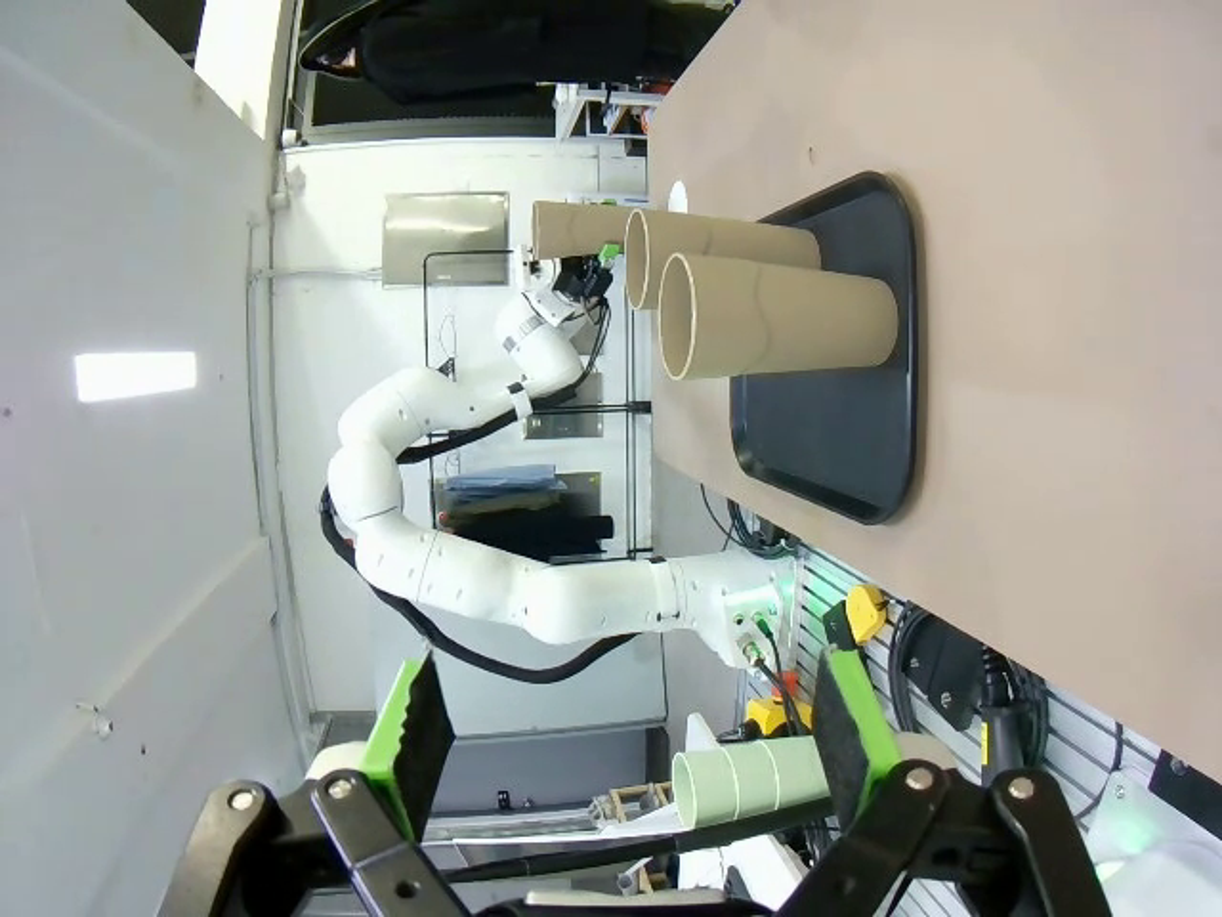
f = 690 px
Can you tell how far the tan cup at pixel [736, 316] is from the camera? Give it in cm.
42 centimetres
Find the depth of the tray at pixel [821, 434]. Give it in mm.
586 millimetres
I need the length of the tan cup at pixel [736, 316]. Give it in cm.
17 centimetres
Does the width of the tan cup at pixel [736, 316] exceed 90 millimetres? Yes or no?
no
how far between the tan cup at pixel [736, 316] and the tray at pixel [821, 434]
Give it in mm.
202 millimetres
